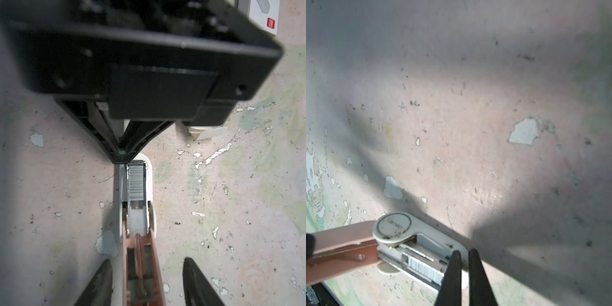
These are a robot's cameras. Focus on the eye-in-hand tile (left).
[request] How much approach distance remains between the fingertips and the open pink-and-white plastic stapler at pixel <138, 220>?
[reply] about 39 mm
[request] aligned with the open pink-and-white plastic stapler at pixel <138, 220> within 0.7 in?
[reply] yes
